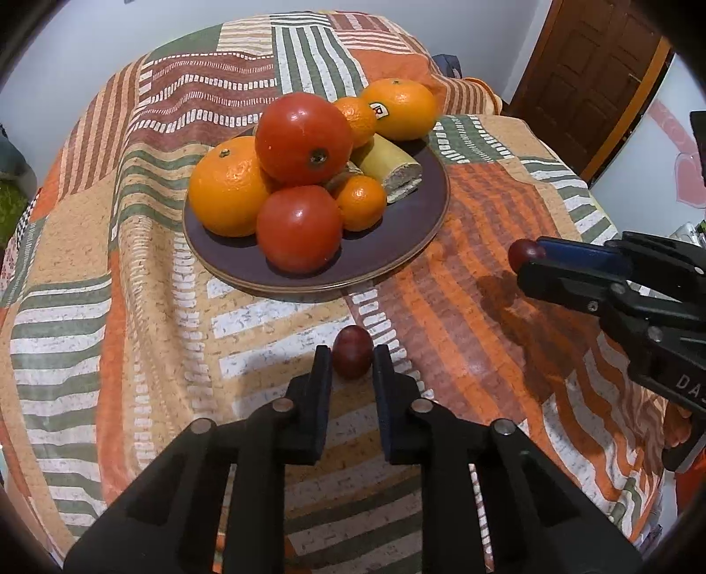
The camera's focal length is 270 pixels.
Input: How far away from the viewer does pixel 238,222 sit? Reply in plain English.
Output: 0.140 m or so.
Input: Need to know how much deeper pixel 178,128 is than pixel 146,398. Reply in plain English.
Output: Roughly 0.077 m.
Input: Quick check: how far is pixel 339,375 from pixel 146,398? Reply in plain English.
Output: Close to 0.117 m.
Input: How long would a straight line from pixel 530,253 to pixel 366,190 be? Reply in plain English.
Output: Just about 0.094 m.
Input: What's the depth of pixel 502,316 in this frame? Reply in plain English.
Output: Around 0.144 m.
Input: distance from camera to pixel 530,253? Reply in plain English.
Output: About 0.105 m from the camera.
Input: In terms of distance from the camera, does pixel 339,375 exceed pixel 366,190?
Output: nope
